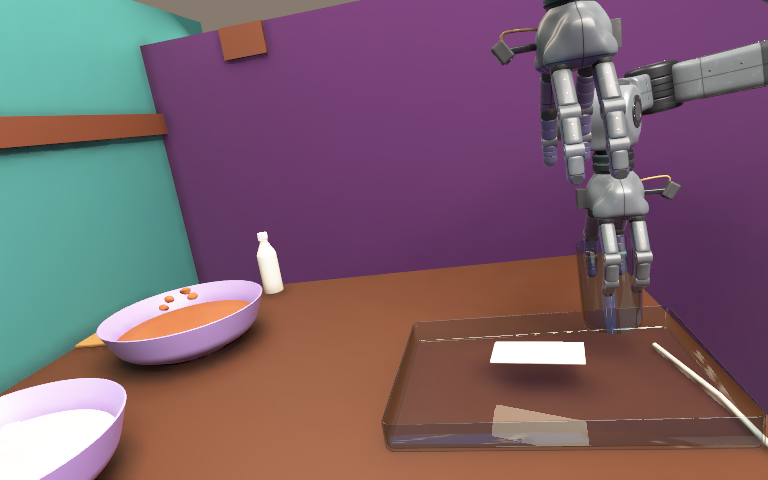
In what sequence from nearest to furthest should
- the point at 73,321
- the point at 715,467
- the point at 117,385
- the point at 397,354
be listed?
the point at 715,467 → the point at 117,385 → the point at 397,354 → the point at 73,321

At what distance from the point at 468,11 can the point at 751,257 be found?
1.168m

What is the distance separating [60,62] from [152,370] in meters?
0.905

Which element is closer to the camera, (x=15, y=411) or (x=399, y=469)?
(x=399, y=469)

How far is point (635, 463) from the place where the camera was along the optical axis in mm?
596

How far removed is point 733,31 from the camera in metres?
1.433

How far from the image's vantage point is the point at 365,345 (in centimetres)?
103.0

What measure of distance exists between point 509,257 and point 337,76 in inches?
32.56

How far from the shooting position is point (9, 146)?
3.817ft

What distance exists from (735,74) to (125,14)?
173.1cm

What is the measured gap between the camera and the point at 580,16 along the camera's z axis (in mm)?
539

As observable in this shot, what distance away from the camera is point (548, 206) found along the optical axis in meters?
1.636

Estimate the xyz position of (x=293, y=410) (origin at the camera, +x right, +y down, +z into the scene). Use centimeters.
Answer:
(-14.9, 28.1, 82.9)

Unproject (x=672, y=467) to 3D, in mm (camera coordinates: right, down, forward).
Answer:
(333, 263, 581)

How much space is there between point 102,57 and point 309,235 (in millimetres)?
842

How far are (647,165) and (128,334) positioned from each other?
153.1cm

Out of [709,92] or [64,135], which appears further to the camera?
[64,135]

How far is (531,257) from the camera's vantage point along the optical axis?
1.687m

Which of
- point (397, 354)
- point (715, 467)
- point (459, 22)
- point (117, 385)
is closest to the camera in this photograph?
point (715, 467)

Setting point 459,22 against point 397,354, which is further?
point 459,22

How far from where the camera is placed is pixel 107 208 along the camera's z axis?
4.868 feet

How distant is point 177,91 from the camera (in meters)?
1.736

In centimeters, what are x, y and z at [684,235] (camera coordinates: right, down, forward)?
(95.1, -1.4, 159.3)
